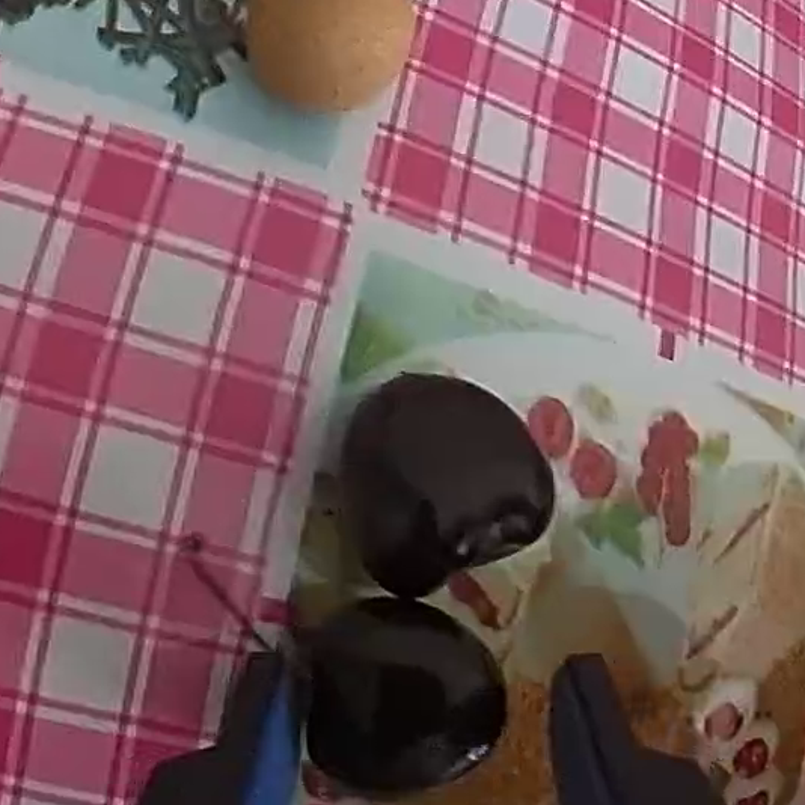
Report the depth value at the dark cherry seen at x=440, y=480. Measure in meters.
0.119 meters
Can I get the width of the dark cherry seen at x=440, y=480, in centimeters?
2.7 centimeters
